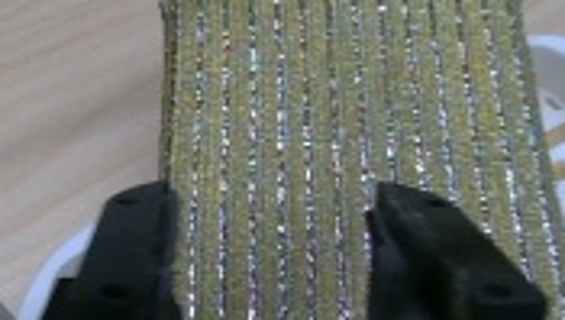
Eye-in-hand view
Q: Tell me the distance between the camera and pixel (x=272, y=240). In metres, please. Number only.
A: 0.133
Q: Is pixel (x=482, y=305) located more distant from the camera compared to pixel (x=385, y=143)? True or false?
A: False
Q: ok so pixel (x=143, y=4) and pixel (x=137, y=276), which one is further away from the camera in this shot
A: pixel (x=143, y=4)
Q: What is the depth value of pixel (x=447, y=27) in metres? Number only.
A: 0.170
Q: How far does the camera sit from pixel (x=208, y=282) in metres? Number only.
A: 0.127
